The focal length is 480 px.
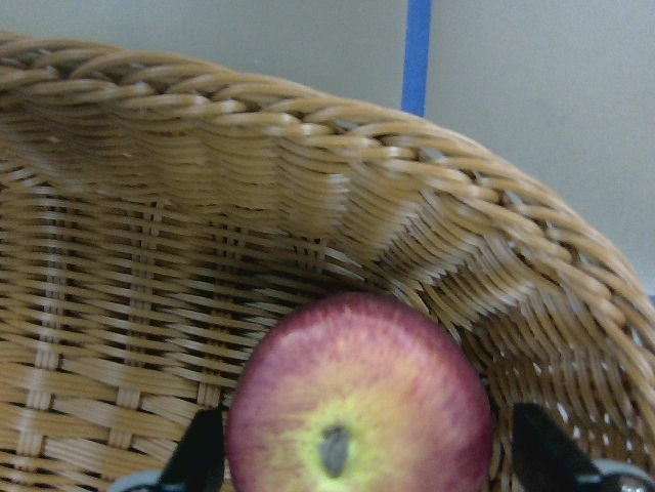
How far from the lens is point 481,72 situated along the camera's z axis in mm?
202

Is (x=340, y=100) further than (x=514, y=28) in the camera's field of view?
No

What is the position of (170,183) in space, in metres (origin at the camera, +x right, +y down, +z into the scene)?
(-0.058, -0.022, 0.172)

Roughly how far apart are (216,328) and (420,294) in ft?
0.265

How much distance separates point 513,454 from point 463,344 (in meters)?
0.047

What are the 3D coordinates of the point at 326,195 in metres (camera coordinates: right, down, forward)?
(-0.001, -0.017, 0.161)

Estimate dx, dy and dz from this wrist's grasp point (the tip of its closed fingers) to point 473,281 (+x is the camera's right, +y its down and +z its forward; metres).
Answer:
(0.038, -0.045, 0.005)

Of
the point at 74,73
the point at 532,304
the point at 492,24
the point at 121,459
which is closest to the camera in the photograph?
the point at 74,73

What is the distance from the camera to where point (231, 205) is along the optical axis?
17.9 centimetres

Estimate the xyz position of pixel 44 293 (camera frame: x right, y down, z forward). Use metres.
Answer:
(-0.112, 0.019, 0.186)

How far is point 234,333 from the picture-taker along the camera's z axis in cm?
18.6

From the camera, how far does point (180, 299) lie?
0.608 ft

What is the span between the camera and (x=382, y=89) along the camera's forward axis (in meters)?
0.197

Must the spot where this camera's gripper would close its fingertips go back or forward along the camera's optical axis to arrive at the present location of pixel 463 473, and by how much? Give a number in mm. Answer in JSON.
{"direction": "back", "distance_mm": 30}

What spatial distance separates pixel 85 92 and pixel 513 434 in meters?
0.160

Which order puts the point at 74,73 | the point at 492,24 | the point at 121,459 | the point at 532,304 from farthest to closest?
the point at 492,24, the point at 121,459, the point at 532,304, the point at 74,73

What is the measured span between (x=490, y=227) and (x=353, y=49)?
0.102 meters

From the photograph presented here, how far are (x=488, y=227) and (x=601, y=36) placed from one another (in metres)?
0.127

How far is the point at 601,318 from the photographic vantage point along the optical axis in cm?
13.3

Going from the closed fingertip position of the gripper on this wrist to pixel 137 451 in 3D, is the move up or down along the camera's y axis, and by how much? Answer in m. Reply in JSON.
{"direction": "down", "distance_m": 0.022}

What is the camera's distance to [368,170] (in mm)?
140

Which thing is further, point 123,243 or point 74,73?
point 123,243

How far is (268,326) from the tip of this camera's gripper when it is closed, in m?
0.051

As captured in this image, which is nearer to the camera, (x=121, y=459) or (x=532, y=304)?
(x=532, y=304)

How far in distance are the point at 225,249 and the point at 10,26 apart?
0.444 ft

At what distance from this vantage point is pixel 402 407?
0.129m

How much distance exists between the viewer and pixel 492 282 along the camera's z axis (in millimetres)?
159
